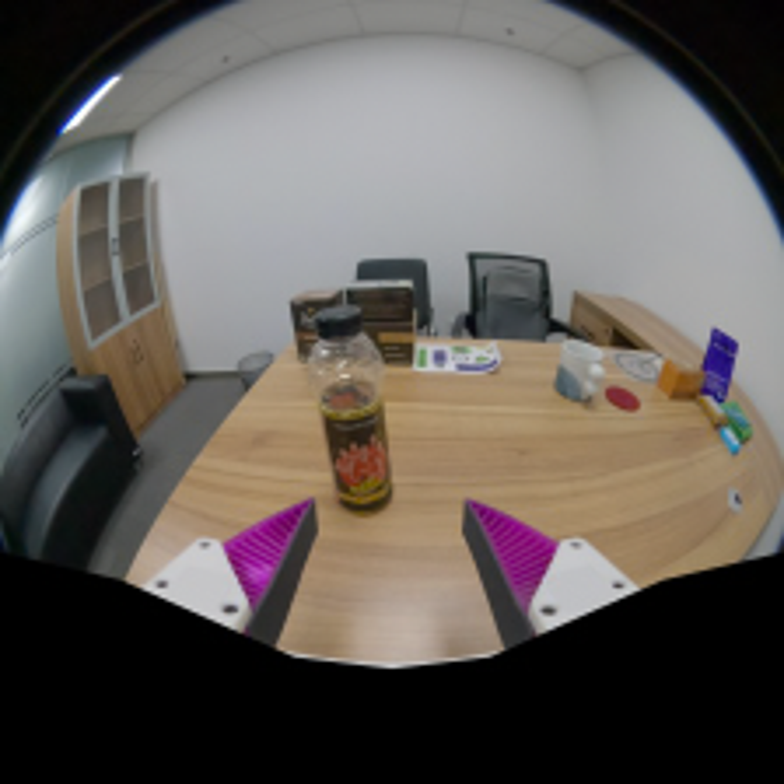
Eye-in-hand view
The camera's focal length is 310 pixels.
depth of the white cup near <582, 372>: 18.8 inches
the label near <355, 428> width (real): 2.2 inches
